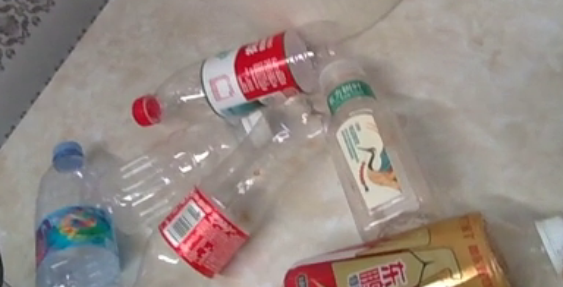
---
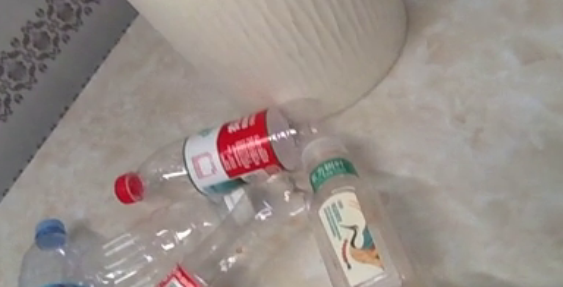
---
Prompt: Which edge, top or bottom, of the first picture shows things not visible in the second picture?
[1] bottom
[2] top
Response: [1]

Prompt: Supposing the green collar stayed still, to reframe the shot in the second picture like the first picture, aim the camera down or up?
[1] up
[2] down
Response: [2]

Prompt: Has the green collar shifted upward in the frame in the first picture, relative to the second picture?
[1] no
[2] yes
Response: [2]

